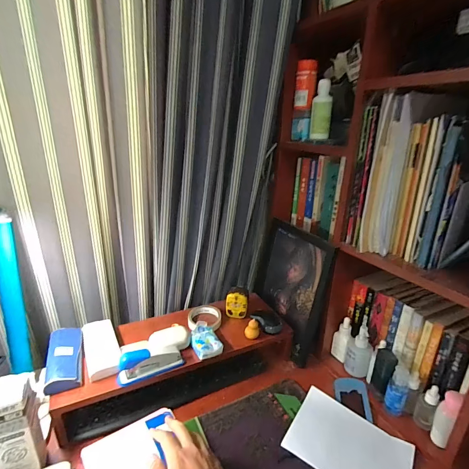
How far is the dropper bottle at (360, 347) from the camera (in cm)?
71.0
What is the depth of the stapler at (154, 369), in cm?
60.2
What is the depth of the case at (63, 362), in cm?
61.3
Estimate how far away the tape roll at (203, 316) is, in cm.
77.2
